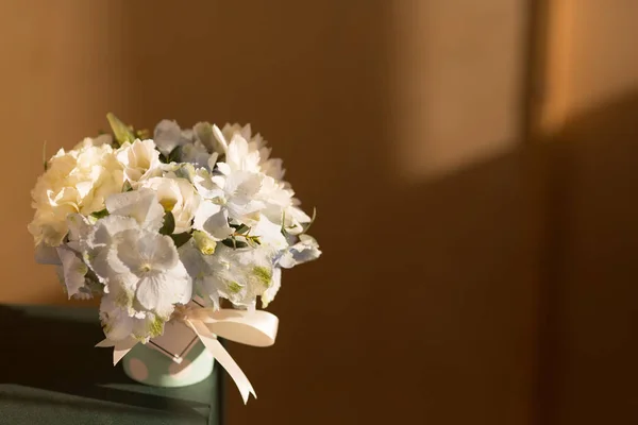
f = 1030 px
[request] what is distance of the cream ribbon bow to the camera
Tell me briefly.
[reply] Its depth is about 90.4 cm.
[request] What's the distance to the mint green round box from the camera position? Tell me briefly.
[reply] About 92.3 cm.
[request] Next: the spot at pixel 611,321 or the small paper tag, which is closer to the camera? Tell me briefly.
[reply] The small paper tag is nearer the lens.
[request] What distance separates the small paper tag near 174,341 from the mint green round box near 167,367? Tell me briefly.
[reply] About 3.3 cm.
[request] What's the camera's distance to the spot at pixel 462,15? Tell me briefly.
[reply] Somewhere near 118.5 cm.
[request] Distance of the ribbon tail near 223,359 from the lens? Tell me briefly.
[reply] 88.8 cm from the camera.
